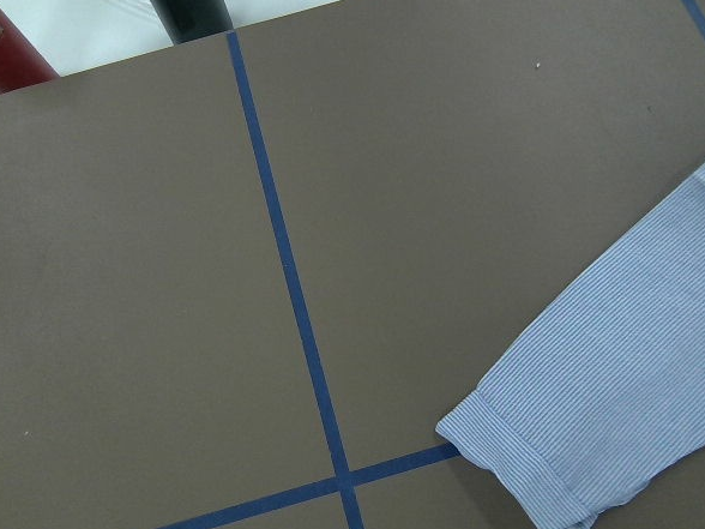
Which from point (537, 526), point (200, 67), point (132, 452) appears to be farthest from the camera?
point (200, 67)

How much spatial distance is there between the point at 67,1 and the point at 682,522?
0.779 meters

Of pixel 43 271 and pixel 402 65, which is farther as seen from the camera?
pixel 402 65

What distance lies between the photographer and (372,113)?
0.479m

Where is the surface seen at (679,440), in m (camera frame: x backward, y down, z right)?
(-0.383, 0.121, 0.224)

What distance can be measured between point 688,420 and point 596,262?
4.95 inches

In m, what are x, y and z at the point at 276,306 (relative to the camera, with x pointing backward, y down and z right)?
(-0.432, 0.033, -0.059)

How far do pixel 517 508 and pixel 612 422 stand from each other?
8.8 cm

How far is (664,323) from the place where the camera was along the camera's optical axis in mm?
408

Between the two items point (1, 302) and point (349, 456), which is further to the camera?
point (1, 302)

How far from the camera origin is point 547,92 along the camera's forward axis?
18.70 inches

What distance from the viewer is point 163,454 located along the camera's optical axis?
1.324 feet

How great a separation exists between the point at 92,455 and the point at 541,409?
1.065ft

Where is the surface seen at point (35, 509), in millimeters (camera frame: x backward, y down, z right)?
(-397, 175, -227)

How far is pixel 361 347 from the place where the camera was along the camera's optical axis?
1.374 ft

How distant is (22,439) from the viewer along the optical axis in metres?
0.412

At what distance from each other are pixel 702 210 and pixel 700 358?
116 mm

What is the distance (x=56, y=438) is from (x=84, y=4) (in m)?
0.496

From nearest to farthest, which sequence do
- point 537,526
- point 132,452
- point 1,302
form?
point 537,526 → point 132,452 → point 1,302

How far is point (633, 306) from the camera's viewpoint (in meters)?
0.414

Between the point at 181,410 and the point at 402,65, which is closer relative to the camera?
the point at 181,410

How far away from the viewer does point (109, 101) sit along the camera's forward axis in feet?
1.640

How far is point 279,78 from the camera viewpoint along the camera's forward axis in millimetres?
496
